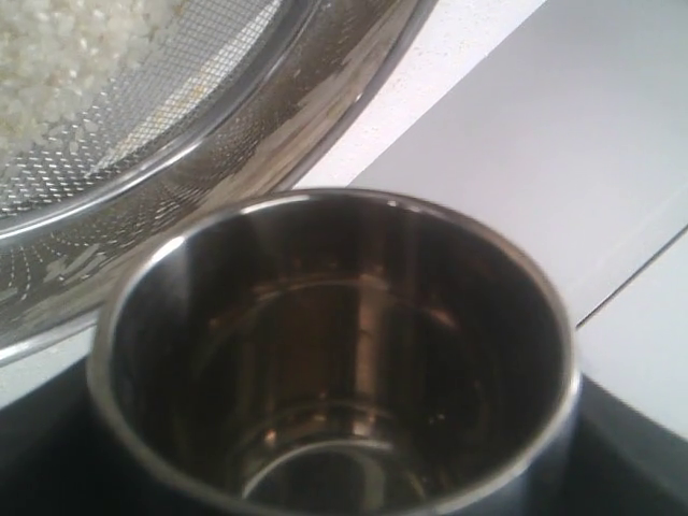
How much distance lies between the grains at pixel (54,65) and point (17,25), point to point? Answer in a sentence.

I'd say 1.6 cm.

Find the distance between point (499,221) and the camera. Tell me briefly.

Somewhere near 97.2 cm.

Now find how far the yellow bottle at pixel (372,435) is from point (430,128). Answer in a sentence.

I don't see any yellow bottle in this image.

